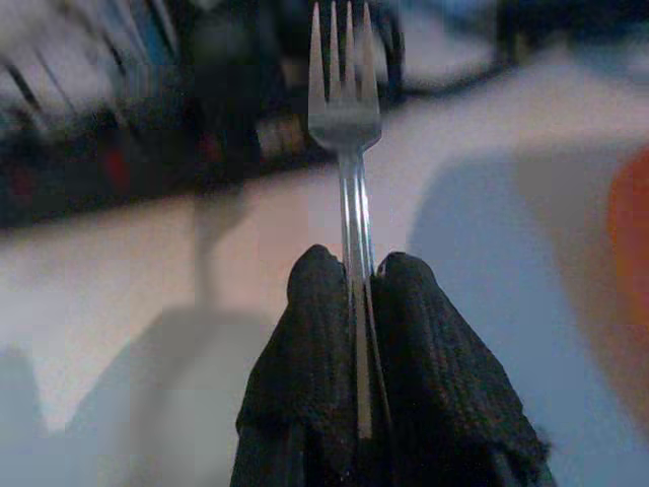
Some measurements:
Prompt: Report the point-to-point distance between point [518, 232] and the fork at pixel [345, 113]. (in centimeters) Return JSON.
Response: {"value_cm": 9.7}

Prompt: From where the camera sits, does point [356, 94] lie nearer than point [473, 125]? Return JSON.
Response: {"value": true}

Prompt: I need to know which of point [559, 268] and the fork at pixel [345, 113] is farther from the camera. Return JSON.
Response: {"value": "point [559, 268]"}

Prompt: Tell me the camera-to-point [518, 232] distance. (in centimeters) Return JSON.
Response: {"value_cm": 17.5}

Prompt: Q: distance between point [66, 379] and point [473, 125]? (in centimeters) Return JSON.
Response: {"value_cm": 24.3}

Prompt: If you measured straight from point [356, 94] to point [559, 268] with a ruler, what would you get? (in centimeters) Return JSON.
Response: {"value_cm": 10.1}

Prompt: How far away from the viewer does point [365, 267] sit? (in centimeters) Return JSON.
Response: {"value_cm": 9.5}

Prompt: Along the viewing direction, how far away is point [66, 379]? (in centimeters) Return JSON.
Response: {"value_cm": 16.2}

